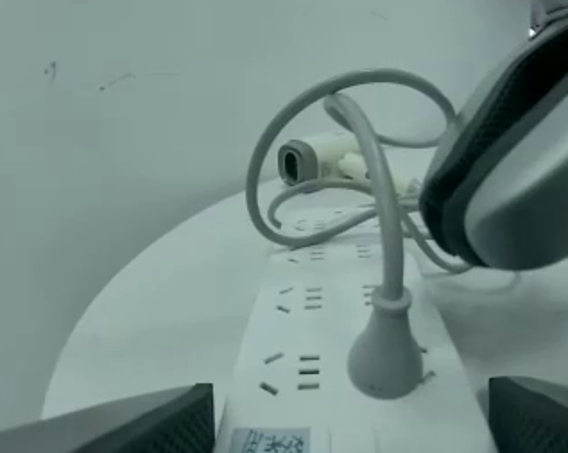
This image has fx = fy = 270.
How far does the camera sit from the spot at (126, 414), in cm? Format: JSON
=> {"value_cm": 6.2}
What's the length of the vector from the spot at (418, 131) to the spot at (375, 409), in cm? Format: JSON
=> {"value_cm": 78.6}
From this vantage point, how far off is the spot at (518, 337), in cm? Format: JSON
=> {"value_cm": 10.3}
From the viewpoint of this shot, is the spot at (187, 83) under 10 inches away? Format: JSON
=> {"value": false}
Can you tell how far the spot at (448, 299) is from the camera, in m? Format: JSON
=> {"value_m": 0.144}
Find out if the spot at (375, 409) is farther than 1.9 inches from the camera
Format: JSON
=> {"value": true}
